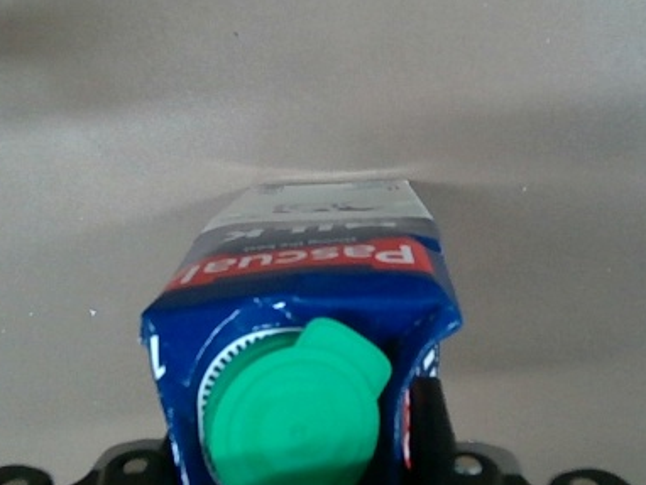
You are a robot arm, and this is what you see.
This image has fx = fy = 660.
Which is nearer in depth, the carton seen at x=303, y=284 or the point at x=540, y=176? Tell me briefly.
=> The carton seen at x=303, y=284.
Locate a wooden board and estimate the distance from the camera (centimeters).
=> I can't tell, because I don't see any wooden board.
